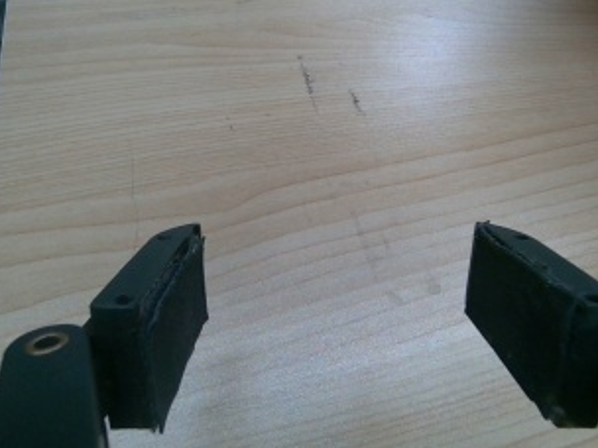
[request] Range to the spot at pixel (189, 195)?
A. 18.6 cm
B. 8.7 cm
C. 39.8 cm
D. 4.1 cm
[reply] A
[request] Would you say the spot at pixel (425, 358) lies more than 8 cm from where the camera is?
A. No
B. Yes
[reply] B
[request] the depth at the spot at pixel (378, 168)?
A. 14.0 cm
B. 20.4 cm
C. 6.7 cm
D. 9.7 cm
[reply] B
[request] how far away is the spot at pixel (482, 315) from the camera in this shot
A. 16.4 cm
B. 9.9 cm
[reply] B
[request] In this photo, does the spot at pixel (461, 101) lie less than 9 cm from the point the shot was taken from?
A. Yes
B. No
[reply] B
